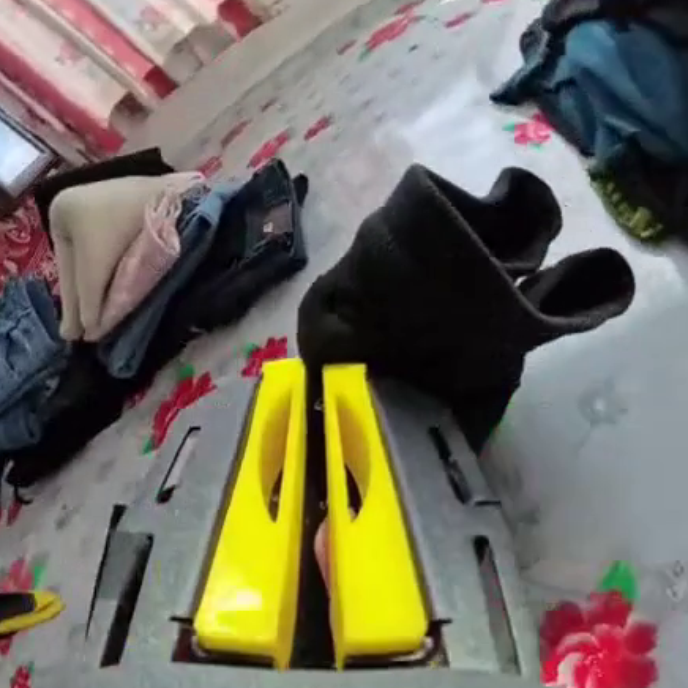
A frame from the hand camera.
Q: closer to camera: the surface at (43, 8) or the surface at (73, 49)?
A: The surface at (43, 8), by the look of it.
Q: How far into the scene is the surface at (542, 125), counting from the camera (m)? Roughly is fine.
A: Close to 0.6 metres.
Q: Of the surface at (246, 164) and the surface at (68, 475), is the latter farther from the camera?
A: no
